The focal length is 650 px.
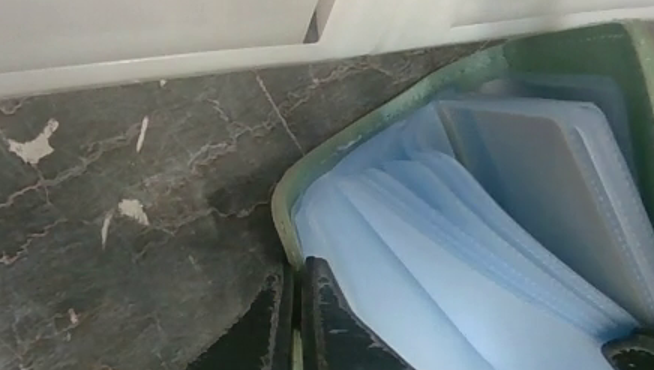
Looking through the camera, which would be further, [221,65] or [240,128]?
[240,128]

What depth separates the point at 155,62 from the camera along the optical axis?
4.59 inches

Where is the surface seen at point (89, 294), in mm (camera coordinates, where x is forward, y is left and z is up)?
(141, 53, -24)

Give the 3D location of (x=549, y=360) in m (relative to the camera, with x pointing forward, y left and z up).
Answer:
(0.148, -0.051, -0.040)

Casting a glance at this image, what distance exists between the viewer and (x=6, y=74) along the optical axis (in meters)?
0.10

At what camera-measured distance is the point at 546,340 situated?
0.491 feet

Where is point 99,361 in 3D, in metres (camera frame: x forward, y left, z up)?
(0.143, 0.051, -0.040)

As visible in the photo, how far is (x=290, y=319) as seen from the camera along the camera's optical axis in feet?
0.35

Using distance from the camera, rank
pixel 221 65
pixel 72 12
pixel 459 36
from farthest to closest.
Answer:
pixel 459 36 → pixel 221 65 → pixel 72 12

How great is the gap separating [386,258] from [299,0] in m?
0.07

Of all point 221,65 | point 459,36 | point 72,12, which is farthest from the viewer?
point 459,36

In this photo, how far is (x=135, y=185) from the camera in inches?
5.68

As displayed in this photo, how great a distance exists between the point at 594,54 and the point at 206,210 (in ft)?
0.32

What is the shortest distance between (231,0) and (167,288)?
0.230 feet

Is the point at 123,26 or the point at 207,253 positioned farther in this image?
the point at 207,253

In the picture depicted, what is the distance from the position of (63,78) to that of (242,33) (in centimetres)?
3.3

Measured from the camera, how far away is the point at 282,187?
0.16 metres

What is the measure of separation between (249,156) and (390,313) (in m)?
0.05

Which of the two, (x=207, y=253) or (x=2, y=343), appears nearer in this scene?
(x=2, y=343)

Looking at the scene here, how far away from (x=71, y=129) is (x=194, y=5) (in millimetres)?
46

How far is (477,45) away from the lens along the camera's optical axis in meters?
0.18

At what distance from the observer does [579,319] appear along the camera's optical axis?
14.7 centimetres

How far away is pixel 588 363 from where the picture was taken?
14.6cm
